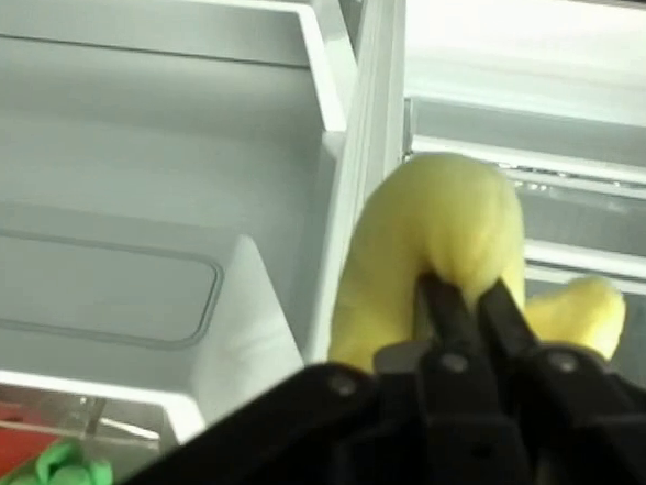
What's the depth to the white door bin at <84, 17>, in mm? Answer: approximately 634mm
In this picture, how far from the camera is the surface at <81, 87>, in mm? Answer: approximately 674mm
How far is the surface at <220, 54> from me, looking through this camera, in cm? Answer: approximately 64.3cm
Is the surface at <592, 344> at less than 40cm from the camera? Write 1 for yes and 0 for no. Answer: 1
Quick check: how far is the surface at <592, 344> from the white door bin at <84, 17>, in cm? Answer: approximately 56.1cm
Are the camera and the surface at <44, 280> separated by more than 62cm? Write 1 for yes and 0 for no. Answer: 0
